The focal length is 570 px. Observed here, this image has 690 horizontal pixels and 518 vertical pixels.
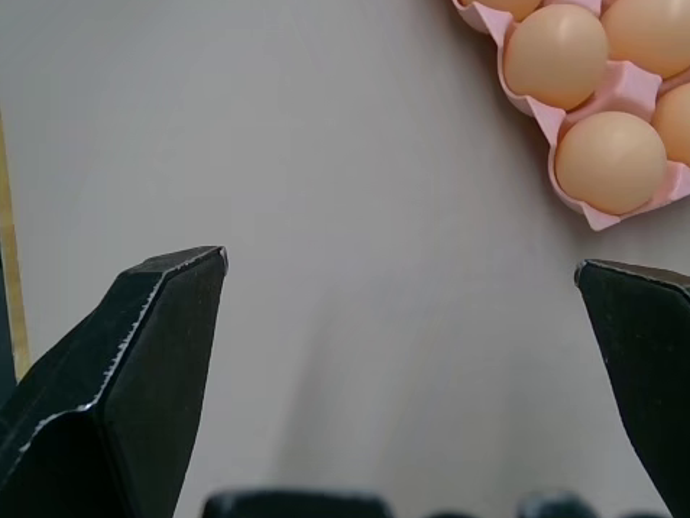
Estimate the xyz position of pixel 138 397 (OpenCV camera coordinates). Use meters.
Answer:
(-0.023, 0.015, 0.065)

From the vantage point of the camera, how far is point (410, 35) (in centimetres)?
25.8

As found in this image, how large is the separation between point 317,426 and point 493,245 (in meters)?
0.097

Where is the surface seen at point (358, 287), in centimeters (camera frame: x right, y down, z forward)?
(0.5, 1.0, 21.5)

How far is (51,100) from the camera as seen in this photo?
23.3 cm

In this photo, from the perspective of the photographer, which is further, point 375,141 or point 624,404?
point 375,141

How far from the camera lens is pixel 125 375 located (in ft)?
0.204

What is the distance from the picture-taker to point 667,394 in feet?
0.249

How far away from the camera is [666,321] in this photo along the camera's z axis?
75mm

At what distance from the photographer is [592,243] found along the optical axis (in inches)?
9.11

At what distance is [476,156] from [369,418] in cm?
11.7

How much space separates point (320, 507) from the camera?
52mm

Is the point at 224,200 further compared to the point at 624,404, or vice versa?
the point at 224,200

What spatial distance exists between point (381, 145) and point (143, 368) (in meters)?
0.186

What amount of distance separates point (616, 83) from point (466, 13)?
68mm

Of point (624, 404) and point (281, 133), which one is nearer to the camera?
point (624, 404)

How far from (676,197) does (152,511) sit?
0.212m

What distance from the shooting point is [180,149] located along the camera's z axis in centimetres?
23.1

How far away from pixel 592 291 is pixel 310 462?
0.417ft

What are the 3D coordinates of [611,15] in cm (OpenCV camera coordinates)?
(10.9, -10.0, 22.4)

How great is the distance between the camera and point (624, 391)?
0.292ft
